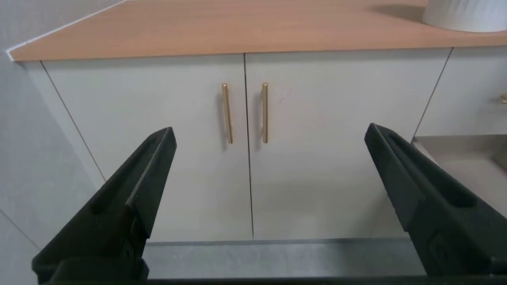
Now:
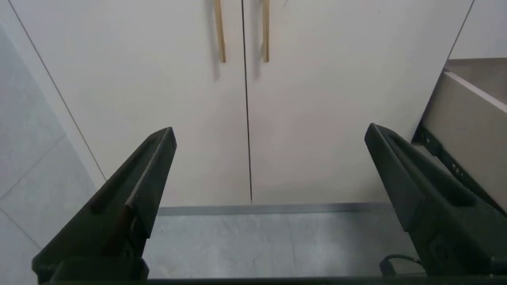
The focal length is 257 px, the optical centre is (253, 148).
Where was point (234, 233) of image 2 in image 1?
[237, 262]
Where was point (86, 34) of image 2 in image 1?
[118, 119]
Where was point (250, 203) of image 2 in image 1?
[251, 238]
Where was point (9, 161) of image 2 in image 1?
[56, 223]
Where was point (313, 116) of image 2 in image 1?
[305, 176]
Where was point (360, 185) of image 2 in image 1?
[348, 225]
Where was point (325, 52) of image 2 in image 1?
[315, 132]
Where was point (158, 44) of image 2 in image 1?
[176, 127]
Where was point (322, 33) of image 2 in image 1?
[312, 119]
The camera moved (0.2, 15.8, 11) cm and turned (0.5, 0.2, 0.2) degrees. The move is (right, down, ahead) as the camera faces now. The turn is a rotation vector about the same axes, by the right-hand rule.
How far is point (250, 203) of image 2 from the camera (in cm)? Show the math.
In image 1: (251, 238)
Lens distortion: small
Without the rotation = (251, 238) rotated by (-0.5, -0.2, -0.2) degrees = (250, 241)
Parallax in y = 241 − 203 = 38 px
Pixels from centre = 241 − 148 = 93 px
Depth = (focal length × move down − pixels from centre × move ahead) ÷ parallax = (257 × 15.8 − 93 × 11) ÷ 38 = (4060.6 − 1023) ÷ 38 = 3037.6 ÷ 38 = 79.9 cm
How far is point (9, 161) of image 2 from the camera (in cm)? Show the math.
In image 1: (56, 223)
Lens distortion: too large to triangulate
Depth by eye ≈ 47.5 cm
